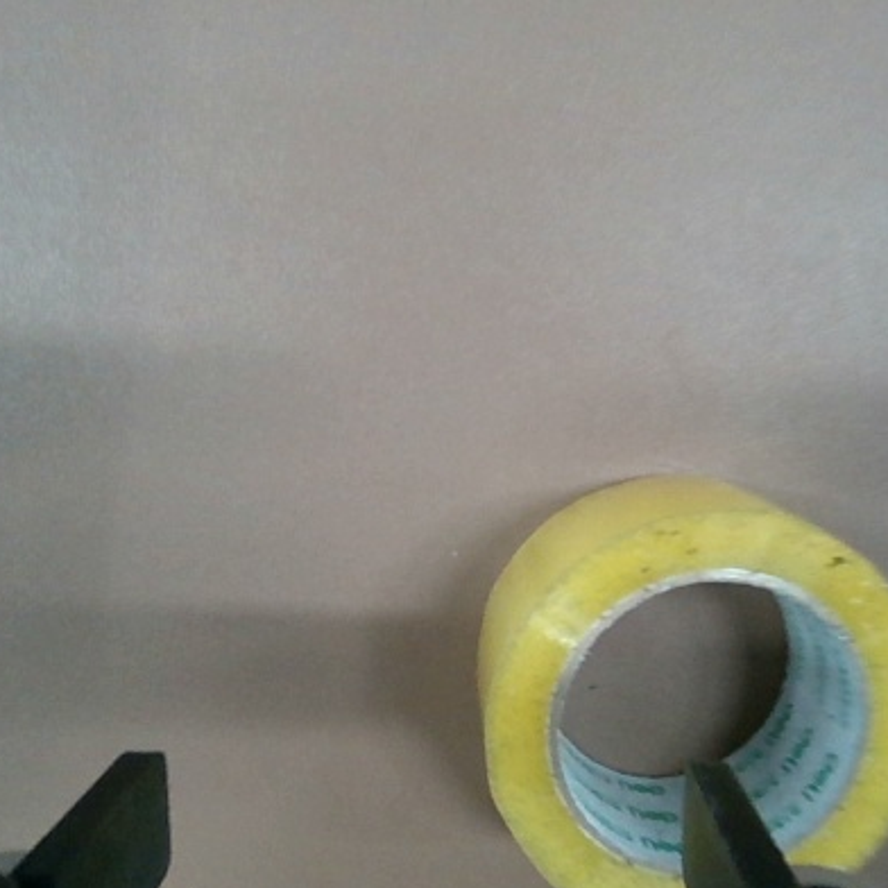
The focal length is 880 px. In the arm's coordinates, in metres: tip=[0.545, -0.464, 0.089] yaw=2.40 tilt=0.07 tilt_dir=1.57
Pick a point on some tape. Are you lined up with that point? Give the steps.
Tape: at (830, 771)
Spot straight below the gripper: (433, 649)
Gap right in the image ≈ 0.104 m
Gap up in the image ≈ -0.026 m
Image right, in the arm's axes = (cos(yaw), sin(yaw)) = (cos(2.40), sin(2.40)) = (-0.737, 0.675)
Image up, in the arm's axes = (-sin(yaw), cos(yaw)) = (-0.675, -0.737)
Move = gap right × image right + gap up × image up = 0.104 × (-0.737, 0.675) + (-0.026) × (-0.675, -0.737) = (-0.059, 0.089) m
Goal = tip + move = (0.545, -0.464) + (-0.059, 0.089) = (0.486, -0.375) m
Distance to move = √((-0.059)² + 0.089²) = 0.107 m
Lined up (within 0.02 m)? 0.107 ≥ 0.02, so no
